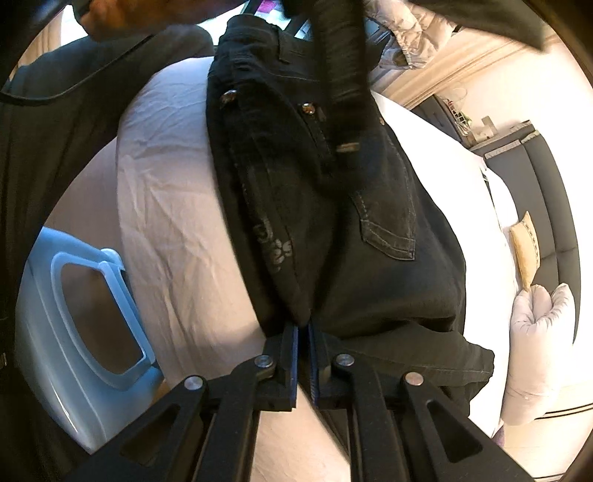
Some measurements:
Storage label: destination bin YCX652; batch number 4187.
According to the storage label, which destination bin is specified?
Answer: The specified destination bin is YCX652.
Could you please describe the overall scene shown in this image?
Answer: The photograph shows a bedroom viewed from just behind a black two-jawed gripper, which is at a dark pair of trousers lying on a bed. A light blue plastic container stands beside the bed, and pillows and a grey headboard are visible on the right. Part of a person in dark clothing can also be seen on the left.
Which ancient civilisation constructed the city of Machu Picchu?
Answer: The Inca civilisation
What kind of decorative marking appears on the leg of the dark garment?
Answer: A floral design
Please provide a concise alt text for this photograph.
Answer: A gripper holds a dark garment over a bed covered with pale bedding.
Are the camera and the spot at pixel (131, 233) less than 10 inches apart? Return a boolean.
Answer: True
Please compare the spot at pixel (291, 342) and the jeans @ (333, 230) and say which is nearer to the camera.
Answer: The spot at pixel (291, 342).
